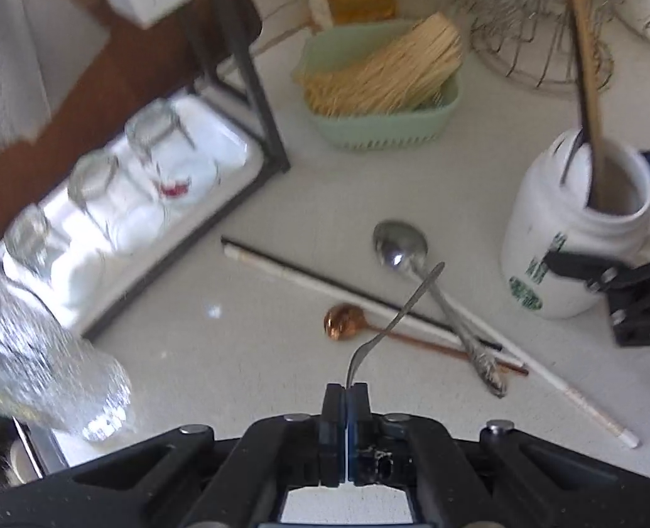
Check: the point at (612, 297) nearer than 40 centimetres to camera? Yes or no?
yes

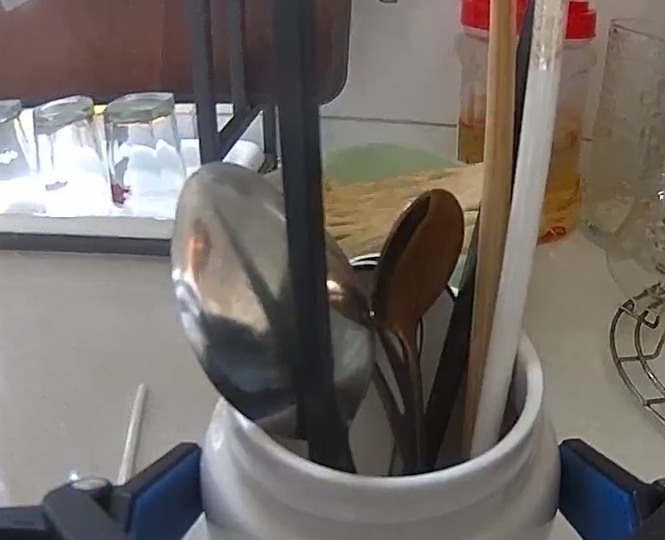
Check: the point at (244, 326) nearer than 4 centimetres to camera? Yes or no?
no

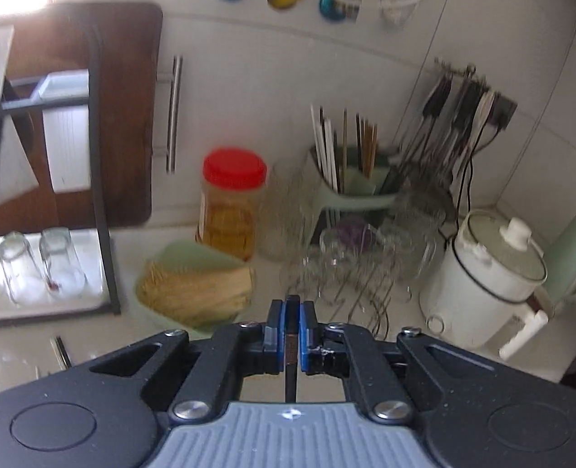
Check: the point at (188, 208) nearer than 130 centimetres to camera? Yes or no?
yes

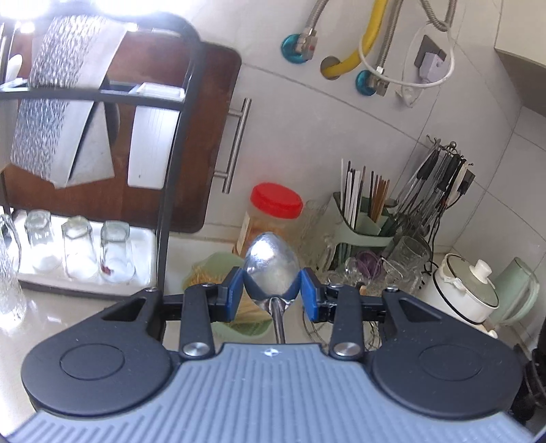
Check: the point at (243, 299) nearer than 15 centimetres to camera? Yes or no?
no

